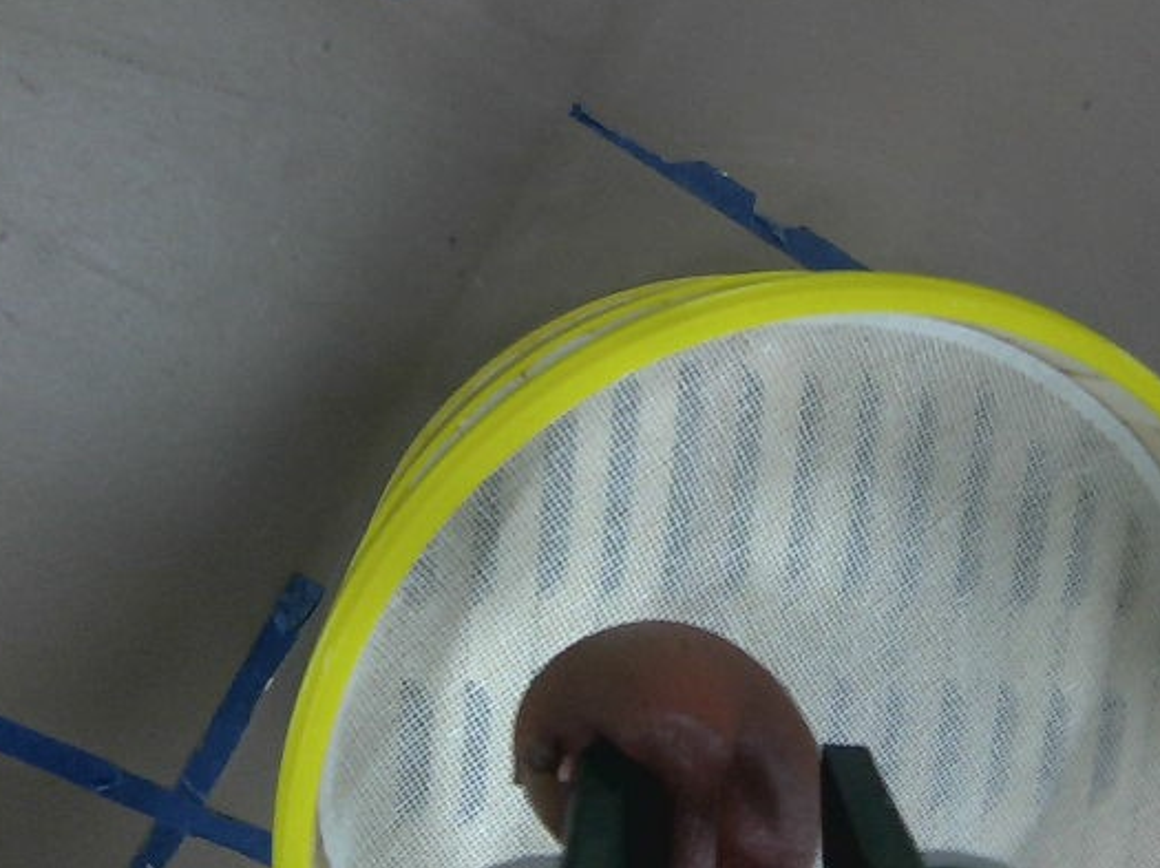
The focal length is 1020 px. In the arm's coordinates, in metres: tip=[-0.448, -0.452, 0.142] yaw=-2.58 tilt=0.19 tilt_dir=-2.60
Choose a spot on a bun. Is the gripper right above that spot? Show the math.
Bun: pixel (661, 714)
Going straight down, the gripper lands at: (724, 817)
Gap right in the picture ~ -0.009 m
Gap up in the picture ~ 0.018 m
Picture right, in the arm's axes = (cos(yaw), sin(yaw)) = (cos(-2.58), sin(-2.58)) = (-0.846, -0.533)
Picture up, in the arm's axes = (-sin(yaw), cos(yaw)) = (0.533, -0.846)
Move = gap right * picture right + gap up * picture up = -0.009 * (-0.846, -0.533) + 0.018 * (0.533, -0.846) = (0.017, -0.010) m
Target = tip + move = (-0.448, -0.452) + (0.017, -0.010) = (-0.431, -0.462) m
Distance to move = sqrt(0.017**2 + (-0.010)**2) = 0.01972 m
Lined up (within 0.02 m)? 0.01972 < 0.02, so yes
